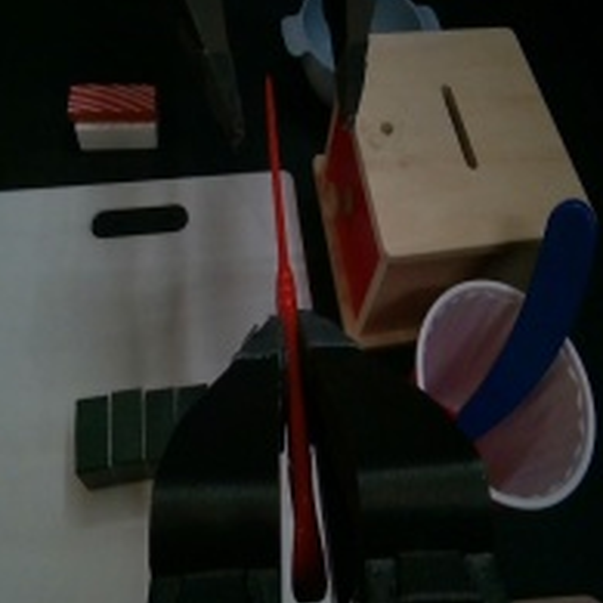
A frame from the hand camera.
1. whether the surface at column 289, row 397 is farther from the viewer than the red-and-white toy
Answer yes or no.
no
